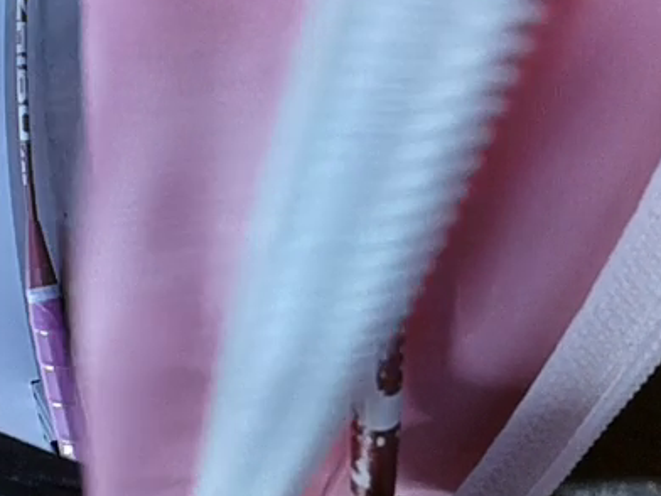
Input: Depth-wise, point (x=641, y=78) or point (x=422, y=476): which comes first? Return JSON.
Output: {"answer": "point (x=641, y=78)"}
Input: Give me the direct distance from point (x=641, y=78) to point (x=660, y=464). (Unit: millimeters) Return JSON.
Output: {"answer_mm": 53}
Input: Depth to point (x=655, y=228), please. (Unit: millimeters) Return JSON.
Output: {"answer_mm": 61}
Input: Identify whichever of point (x=660, y=464) and point (x=36, y=434) lies farther from the camera. Return JSON.
Output: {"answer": "point (x=36, y=434)"}
Input: Find the depth of point (x=66, y=306). (Unit: millimeters) Return JSON.
Output: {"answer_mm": 342}
Input: How much distance lies between point (x=655, y=228) and point (x=66, y=306), point to point (millimeters)? Return JSON.
Output: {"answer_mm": 352}
